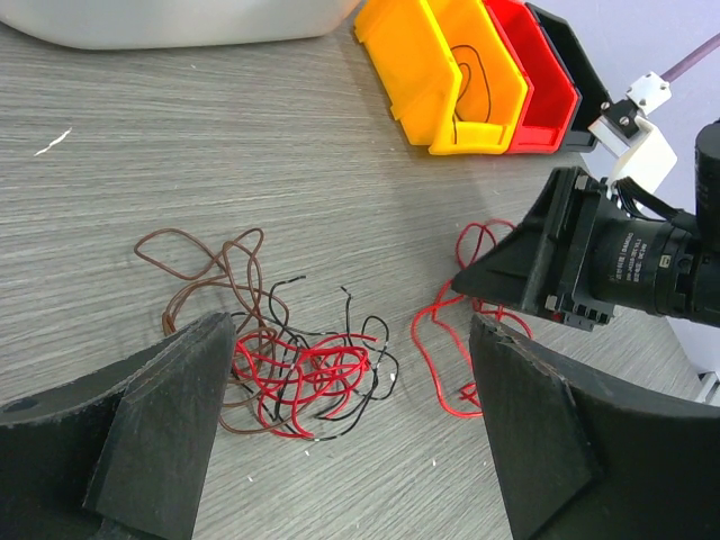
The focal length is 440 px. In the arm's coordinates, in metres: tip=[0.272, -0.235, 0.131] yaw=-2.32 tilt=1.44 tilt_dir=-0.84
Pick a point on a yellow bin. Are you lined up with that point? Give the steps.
Yellow bin: pixel (456, 87)
Where the gripper would land if lowered vertically: (252, 387)
Gap right in the image ≈ 0.120 m
Gap up in the image ≈ 0.248 m
Image right, in the arm's axes = (cos(yaw), sin(yaw)) = (cos(-2.32), sin(-2.32)) = (-0.681, -0.732)
Image up, in the arm's axes = (-sin(yaw), cos(yaw)) = (0.732, -0.681)
Move = gap right * image right + gap up * image up = 0.120 * (-0.681, -0.732) + 0.248 * (0.732, -0.681) = (0.100, -0.257) m
Target = tip + move = (0.272, -0.235) + (0.100, -0.257) = (0.372, -0.492) m
Length of the move = sqrt(0.100^2 + (-0.257)^2) = 0.276 m
Lined up (within 0.02 m)? 0.276 >= 0.02, so no
